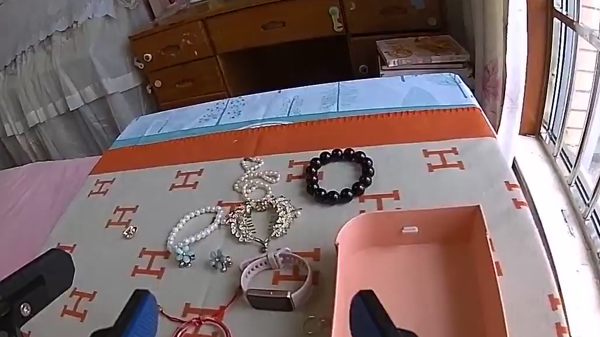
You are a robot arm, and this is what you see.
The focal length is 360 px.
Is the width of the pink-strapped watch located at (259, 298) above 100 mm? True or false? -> False
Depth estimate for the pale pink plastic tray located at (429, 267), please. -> 29.1 cm
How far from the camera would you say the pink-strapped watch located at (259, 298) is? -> 30.8 cm
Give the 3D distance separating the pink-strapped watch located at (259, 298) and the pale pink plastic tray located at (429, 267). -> 15.6 cm
